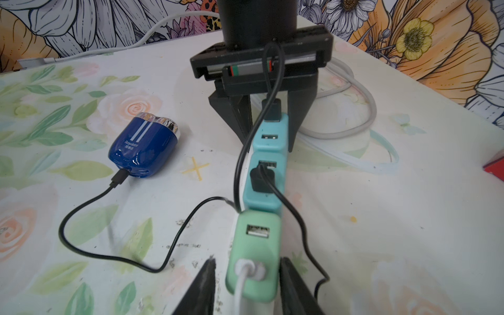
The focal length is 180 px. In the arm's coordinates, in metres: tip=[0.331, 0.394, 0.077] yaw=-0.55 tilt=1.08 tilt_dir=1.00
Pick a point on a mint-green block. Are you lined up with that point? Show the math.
Mint-green block: pixel (256, 245)
Spot straight below the gripper: (248, 265)
Error right in the image ≈ 0.004 m
Error up in the image ≈ 0.007 m
Image right, in the arm's axes = (cos(yaw), sin(yaw)) = (cos(-0.55), sin(-0.55)) = (0.853, -0.523)
Image up, in the arm's axes = (-sin(yaw), cos(yaw)) = (0.523, 0.853)
Move = error right · image right + error up · image up = 0.004 · (0.853, -0.523) + 0.007 · (0.523, 0.853) = (0.007, 0.004) m
Goal = tip + move = (0.331, 0.394) + (0.007, 0.004) = (0.338, 0.398) m
Distance to move = √(0.007² + 0.004²) = 0.008 m
Lined up (within 0.02 m)? 0.008 < 0.02, so yes
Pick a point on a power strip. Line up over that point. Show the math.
Power strip: pixel (263, 201)
Spot straight below the gripper: (248, 265)
Error right in the image ≈ 0.009 m
Error up in the image ≈ 0.030 m
Image right, in the arm's axes = (cos(yaw), sin(yaw)) = (cos(-0.55), sin(-0.55)) = (0.853, -0.523)
Image up, in the arm's axes = (-sin(yaw), cos(yaw)) = (0.523, 0.853)
Move = error right · image right + error up · image up = 0.009 · (0.853, -0.523) + 0.030 · (0.523, 0.853) = (0.023, 0.021) m
Goal = tip + move = (0.331, 0.394) + (0.023, 0.021) = (0.354, 0.415) m
Distance to move = √(0.023² + 0.021²) = 0.031 m
Lined up already (within 0.02 m)? 0.031 ≥ 0.02, so no
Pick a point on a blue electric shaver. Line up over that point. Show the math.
Blue electric shaver: pixel (144, 148)
Spot straight below the gripper: (248, 265)
Error right in the image ≈ -0.105 m
Error up in the image ≈ 0.102 m
Image right, in the arm's axes = (cos(yaw), sin(yaw)) = (cos(-0.55), sin(-0.55)) = (0.853, -0.523)
Image up, in the arm's axes = (-sin(yaw), cos(yaw)) = (0.523, 0.853)
Move = error right · image right + error up · image up = -0.105 · (0.853, -0.523) + 0.102 · (0.523, 0.853) = (-0.036, 0.142) m
Goal = tip + move = (0.331, 0.394) + (-0.036, 0.142) = (0.295, 0.536) m
Distance to move = √((-0.036)² + 0.142²) = 0.146 m
Lined up already (within 0.02 m)? 0.146 ≥ 0.02, so no
